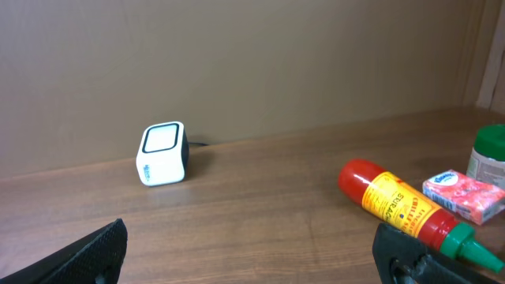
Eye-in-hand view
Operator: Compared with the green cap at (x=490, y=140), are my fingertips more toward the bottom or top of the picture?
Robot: The fingertips are closer to the bottom edge than the green cap at (x=490, y=140).
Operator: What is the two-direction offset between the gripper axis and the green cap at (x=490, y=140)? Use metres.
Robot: Shift 0.304 m to the right and 0.062 m down.
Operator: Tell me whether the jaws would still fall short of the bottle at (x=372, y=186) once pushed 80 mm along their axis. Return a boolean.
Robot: true
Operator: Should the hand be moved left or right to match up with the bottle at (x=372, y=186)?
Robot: My answer: right.
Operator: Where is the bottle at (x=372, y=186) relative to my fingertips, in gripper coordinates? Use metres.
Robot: The hand-frame displacement from the fingertips to the bottle at (x=372, y=186) is 0.155 m to the right, 0.116 m down and 0.201 m forward.
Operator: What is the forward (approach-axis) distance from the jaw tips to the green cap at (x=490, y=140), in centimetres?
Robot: About 22.4 cm.
